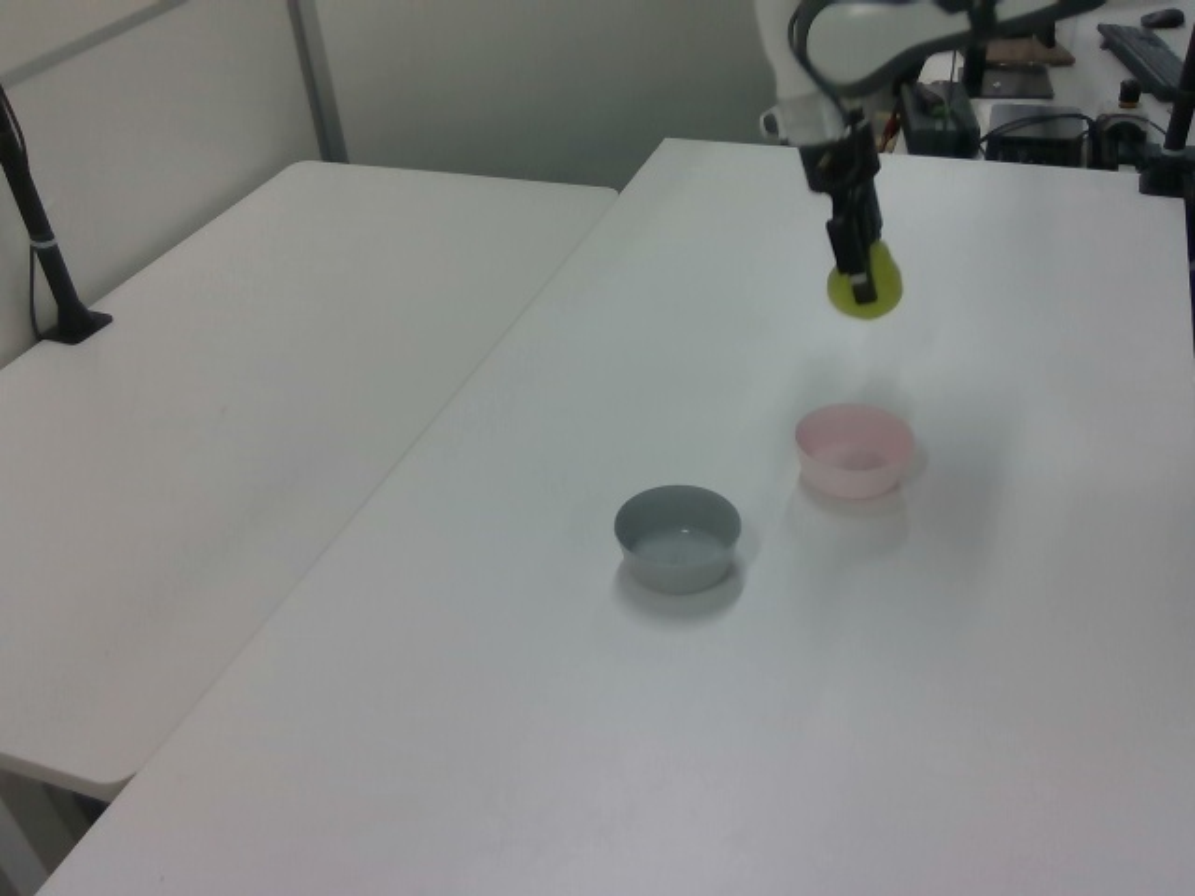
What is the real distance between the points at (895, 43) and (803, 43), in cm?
8.0
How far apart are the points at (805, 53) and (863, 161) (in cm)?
17.3
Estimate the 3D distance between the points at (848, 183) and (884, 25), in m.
0.211
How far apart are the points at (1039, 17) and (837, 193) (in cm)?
27.8
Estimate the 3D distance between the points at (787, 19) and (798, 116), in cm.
9.2
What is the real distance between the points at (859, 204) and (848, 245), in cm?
5.3
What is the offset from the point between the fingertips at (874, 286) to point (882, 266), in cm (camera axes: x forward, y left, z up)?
2.0, -1.3, 2.5
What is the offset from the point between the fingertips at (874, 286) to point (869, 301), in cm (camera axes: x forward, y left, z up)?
-3.1, 1.3, -2.0
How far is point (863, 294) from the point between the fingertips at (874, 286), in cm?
4.6
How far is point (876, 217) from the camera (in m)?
1.194
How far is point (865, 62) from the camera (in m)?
0.954
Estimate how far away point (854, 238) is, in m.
1.123
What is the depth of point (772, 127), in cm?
118.0
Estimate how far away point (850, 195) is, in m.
1.133
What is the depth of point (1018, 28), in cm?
90.2
